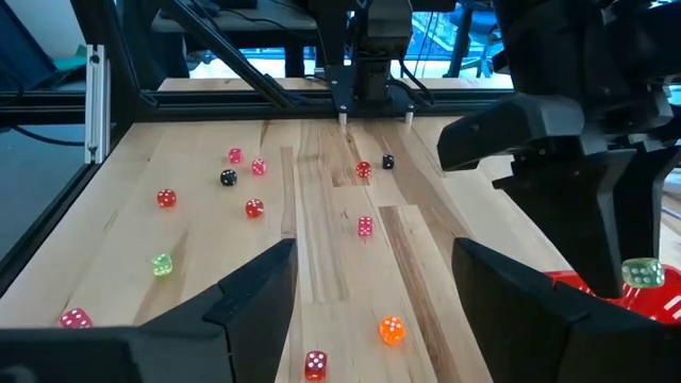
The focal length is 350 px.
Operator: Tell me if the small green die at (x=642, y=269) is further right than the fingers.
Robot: Yes.
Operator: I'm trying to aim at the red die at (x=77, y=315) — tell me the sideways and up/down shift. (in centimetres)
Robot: 20.0 cm left, 10.9 cm down.
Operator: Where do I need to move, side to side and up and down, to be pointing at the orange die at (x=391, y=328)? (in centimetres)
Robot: 2.0 cm right, 12.3 cm down.
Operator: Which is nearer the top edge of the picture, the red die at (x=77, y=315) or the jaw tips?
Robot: The jaw tips.
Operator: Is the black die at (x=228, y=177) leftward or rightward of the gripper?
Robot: Left.
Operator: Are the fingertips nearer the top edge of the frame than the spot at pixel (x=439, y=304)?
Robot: Yes.
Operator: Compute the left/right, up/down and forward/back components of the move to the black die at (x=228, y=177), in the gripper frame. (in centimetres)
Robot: 14.4 cm left, 6.5 cm down, 26.8 cm forward.
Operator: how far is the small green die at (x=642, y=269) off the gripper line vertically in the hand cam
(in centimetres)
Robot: 4.9 cm down.
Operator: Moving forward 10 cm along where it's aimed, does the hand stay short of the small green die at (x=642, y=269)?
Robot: No.
